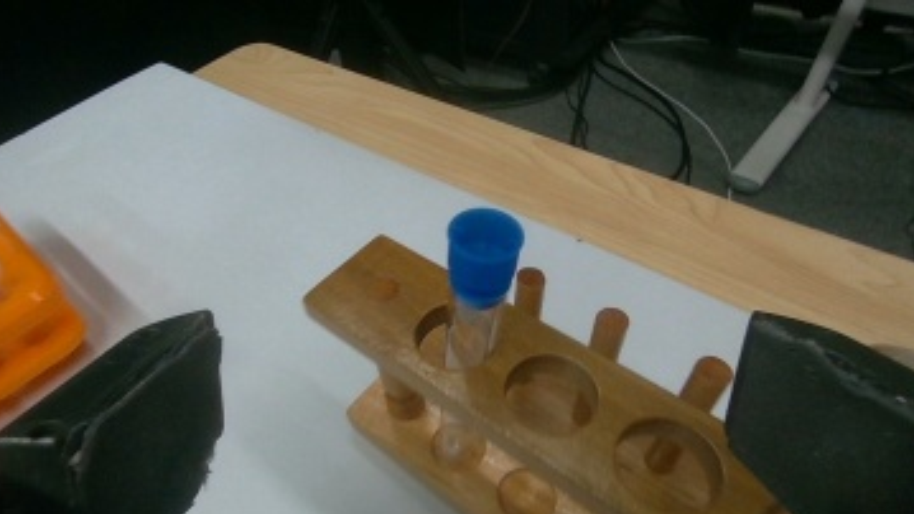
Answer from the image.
- need width of the blue cap at x=482, y=230
- 0.014 m
- Estimate the actual length of the blue cap at x=482, y=230.
[A] 0.021 m [B] 0.005 m [C] 0.011 m [D] 0.003 m
- [A] 0.021 m
- What depth does the camera see the blue cap at x=482, y=230 at?
[A] 0.085 m [B] 0.119 m
- [B] 0.119 m
